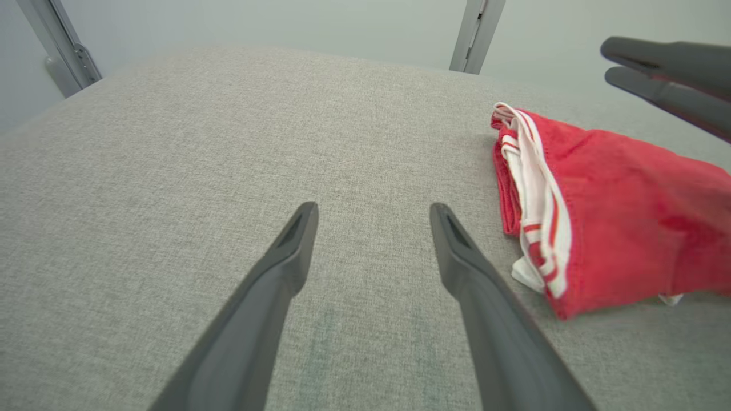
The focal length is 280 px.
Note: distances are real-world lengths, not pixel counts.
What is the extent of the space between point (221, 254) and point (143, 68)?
12.24 inches

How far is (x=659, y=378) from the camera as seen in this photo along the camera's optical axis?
0.132 meters

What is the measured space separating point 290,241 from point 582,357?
161mm

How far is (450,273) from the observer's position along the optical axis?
0.281 feet

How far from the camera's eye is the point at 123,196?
17.8 cm

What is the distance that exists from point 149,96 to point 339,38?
0.482 metres

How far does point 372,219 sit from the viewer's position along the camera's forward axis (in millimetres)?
182

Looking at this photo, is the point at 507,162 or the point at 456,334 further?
the point at 507,162

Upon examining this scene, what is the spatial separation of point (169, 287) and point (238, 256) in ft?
0.123

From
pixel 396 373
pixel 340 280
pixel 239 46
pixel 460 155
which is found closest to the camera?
pixel 396 373

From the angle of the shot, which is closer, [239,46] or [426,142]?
[426,142]

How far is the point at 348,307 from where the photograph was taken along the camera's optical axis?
0.475ft

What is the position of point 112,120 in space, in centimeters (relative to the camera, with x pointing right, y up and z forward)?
(-22.9, 6.6, 23.7)

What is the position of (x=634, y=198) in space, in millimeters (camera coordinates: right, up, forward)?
(163, -3, 165)

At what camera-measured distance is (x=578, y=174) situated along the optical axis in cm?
18.2

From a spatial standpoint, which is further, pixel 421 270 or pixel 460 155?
pixel 460 155

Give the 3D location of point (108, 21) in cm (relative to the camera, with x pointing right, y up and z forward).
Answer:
(-64.2, 42.6, 64.2)

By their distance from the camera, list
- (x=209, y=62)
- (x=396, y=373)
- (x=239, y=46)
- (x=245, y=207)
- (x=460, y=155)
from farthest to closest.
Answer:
(x=239, y=46), (x=209, y=62), (x=460, y=155), (x=245, y=207), (x=396, y=373)

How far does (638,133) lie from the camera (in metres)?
0.293

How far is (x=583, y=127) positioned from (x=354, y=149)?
9.75 inches

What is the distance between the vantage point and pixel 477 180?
8.43 inches

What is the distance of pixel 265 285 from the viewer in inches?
2.76

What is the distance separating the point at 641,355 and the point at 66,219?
344 mm
